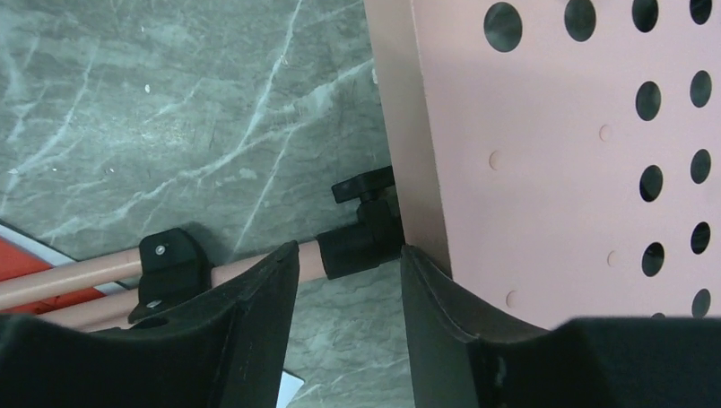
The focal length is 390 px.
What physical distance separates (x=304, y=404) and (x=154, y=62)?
0.208m

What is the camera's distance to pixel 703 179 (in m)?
0.213

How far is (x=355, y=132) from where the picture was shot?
8.32 inches

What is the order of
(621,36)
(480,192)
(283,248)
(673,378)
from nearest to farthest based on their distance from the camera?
1. (673,378)
2. (283,248)
3. (480,192)
4. (621,36)

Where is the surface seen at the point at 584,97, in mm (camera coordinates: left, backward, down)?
(-102, -176, -49)

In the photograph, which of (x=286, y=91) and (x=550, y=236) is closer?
(x=550, y=236)

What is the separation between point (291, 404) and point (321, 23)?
21.8cm

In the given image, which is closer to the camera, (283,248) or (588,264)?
(283,248)

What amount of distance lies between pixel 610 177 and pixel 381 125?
117 millimetres

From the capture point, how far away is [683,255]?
211 millimetres

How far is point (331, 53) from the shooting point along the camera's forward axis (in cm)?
20.1

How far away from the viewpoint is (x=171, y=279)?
0.175 m

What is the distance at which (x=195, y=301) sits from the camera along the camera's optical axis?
9.0cm

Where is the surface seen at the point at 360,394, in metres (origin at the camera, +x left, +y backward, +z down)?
(0.000, -0.243, 0.120)

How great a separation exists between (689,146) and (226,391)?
0.251 m

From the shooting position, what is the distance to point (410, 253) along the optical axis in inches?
5.13

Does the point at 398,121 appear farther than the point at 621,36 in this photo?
No

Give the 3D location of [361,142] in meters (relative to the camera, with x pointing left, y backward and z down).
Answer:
(-0.001, -0.213, -0.034)

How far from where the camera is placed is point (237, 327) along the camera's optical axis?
79 millimetres

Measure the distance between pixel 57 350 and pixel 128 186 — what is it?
18.2cm

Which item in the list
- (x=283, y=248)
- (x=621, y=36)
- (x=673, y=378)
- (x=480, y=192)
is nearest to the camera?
(x=673, y=378)

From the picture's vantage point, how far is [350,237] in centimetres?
19.7

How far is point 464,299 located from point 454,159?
2.87 inches
